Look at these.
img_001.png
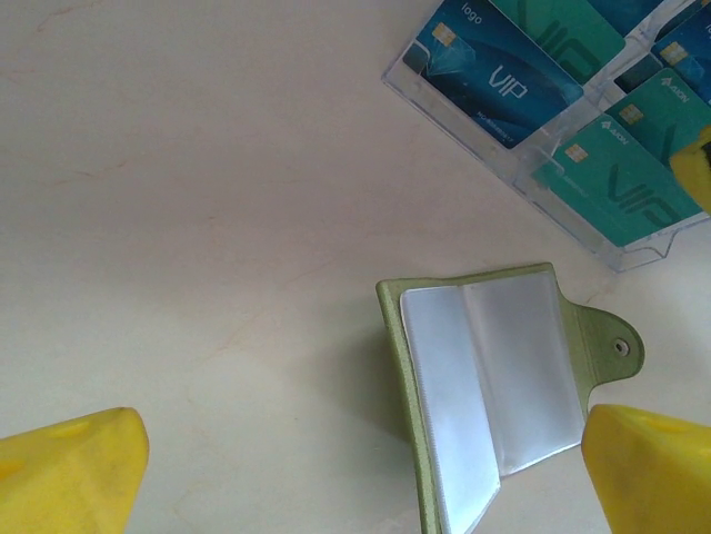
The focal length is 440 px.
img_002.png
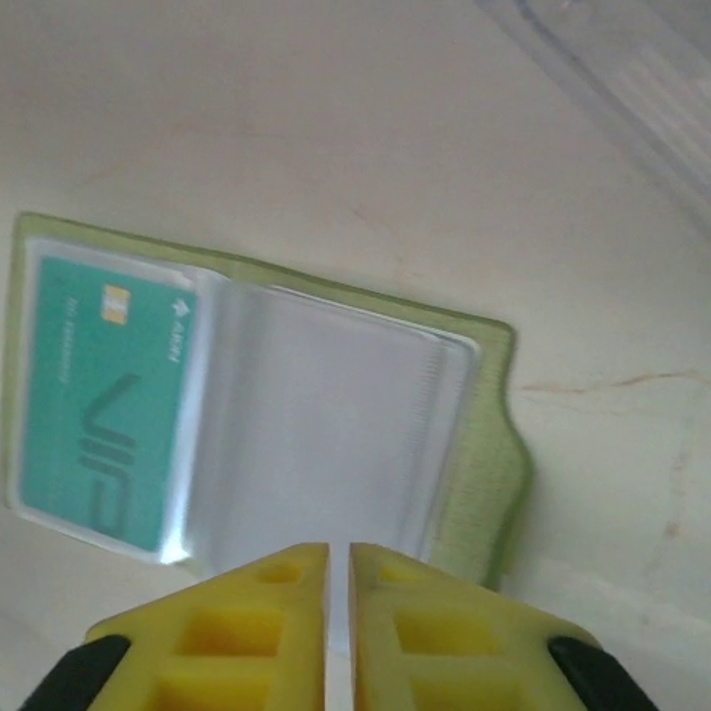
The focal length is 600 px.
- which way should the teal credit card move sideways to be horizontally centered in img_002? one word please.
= right
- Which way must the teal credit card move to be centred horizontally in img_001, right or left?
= left
